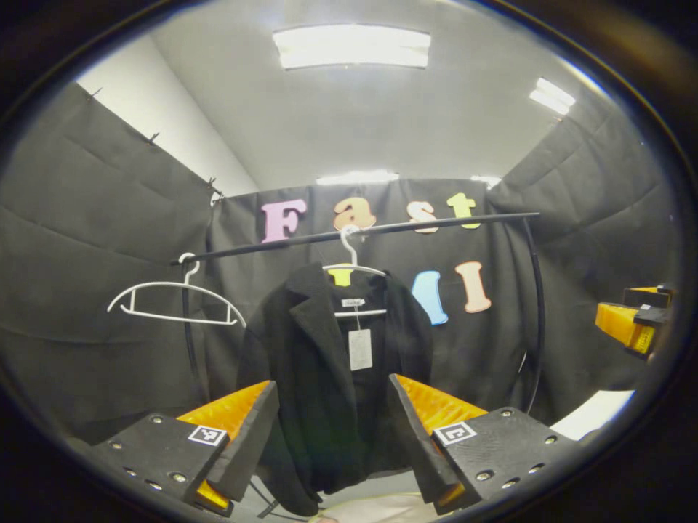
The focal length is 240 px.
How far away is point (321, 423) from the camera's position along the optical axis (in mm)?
281

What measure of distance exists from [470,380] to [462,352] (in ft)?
0.561

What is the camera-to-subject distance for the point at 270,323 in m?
0.316

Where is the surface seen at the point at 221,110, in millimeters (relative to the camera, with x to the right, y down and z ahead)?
(-1333, -1901, 1722)

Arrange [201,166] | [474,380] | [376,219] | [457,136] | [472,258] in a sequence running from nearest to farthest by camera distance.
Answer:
[474,380] < [472,258] < [376,219] < [201,166] < [457,136]

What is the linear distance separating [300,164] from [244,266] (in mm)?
2269

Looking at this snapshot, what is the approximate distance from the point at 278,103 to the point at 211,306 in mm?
2295

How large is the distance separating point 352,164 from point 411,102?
1301 millimetres

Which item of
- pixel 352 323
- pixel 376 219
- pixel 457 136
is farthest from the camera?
pixel 457 136

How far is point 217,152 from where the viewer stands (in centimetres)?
200.5

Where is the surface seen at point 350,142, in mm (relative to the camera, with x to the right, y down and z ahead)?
(52, -1640, 2492)

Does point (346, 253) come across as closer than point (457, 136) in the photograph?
Yes

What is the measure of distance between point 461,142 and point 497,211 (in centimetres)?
169.8

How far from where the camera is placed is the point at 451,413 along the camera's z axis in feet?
0.277

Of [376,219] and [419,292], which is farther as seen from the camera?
[376,219]

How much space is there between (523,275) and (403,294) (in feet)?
2.968

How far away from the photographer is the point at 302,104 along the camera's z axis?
1.871m

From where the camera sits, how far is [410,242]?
1.187 meters

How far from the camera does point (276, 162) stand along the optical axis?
109.23 inches

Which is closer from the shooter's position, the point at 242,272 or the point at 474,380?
the point at 474,380

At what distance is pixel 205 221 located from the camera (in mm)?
1267

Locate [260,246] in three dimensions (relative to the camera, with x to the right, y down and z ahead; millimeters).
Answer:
(-200, -39, 499)

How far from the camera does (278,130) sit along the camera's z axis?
221.7cm
